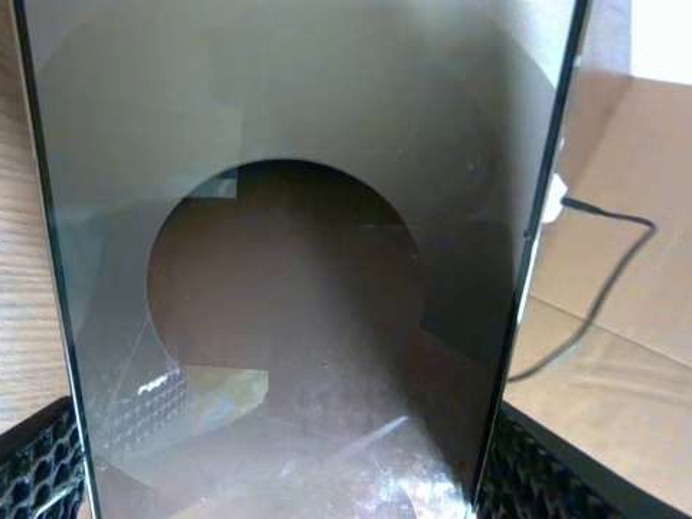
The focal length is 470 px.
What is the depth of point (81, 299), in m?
0.081
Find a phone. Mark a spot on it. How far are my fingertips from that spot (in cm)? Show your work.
Where the fingertips would meet: pixel (280, 425), depth ≈ 9.5 cm
Phone: pixel (296, 146), depth ≈ 7.5 cm
Ahead = object depth - fingertip depth = 7.5 - 9.5 = -2.0 cm
Right of the fingertips ≈ 0.3 cm
Down from the fingertips ≈ -5.2 cm
Distance = √(ahead² + right² + down²) = √((-2.0)² + 0.3² + (-5.2)²) = 5.6 cm
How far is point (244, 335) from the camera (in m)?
0.084
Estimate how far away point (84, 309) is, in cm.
8.1
